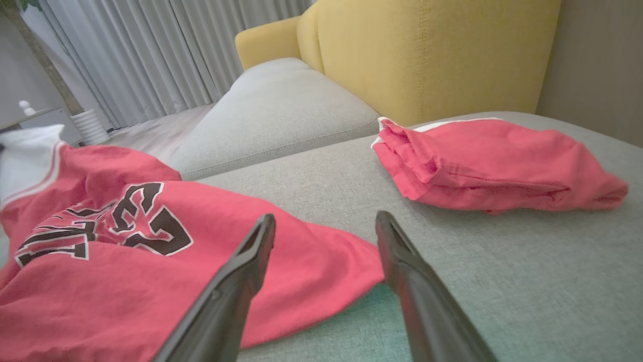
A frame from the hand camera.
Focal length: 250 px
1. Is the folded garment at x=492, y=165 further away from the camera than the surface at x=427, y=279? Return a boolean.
True
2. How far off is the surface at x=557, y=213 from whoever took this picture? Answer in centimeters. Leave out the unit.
18.4
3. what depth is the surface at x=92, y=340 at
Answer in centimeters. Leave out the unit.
15.2
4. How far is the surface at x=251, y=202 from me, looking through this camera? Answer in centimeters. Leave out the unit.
20.6
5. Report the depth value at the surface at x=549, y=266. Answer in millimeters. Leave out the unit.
153
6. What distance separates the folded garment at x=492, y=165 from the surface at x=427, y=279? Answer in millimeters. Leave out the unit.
151
